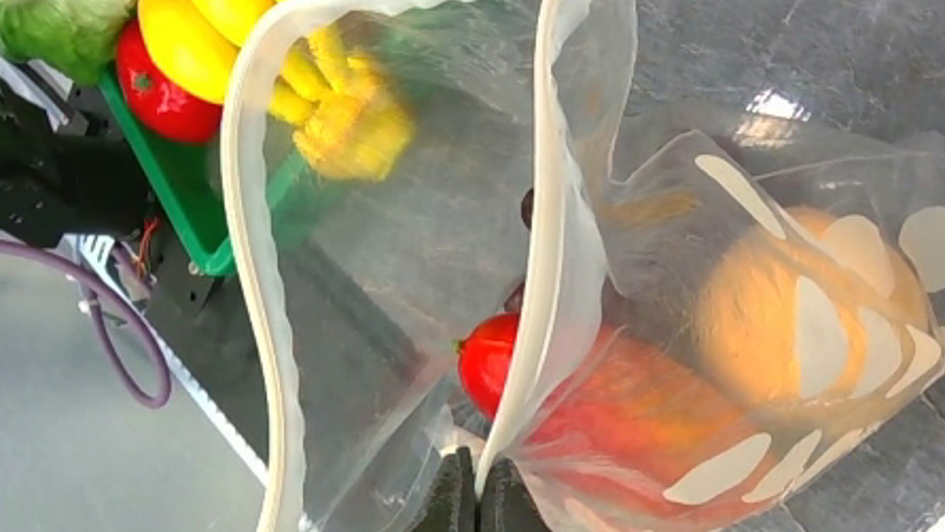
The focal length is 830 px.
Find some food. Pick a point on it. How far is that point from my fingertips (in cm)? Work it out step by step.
Where the fingertips would meet: at (481, 476), depth: about 14.9 cm
Food: at (172, 113), depth: about 44.1 cm
Ahead = object depth - fingertip depth = 44.1 - 14.9 = 29.2 cm
Right of the fingertips: about -16.9 cm
Down from the fingertips: about -15.3 cm
Straight-line distance = sqrt(ahead^2 + right^2 + down^2) = sqrt(29.2^2 + (-16.9)^2 + (-15.3)^2) = 37.0 cm
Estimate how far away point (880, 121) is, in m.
0.313
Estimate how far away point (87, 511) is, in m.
0.632
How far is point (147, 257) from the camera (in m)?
0.554
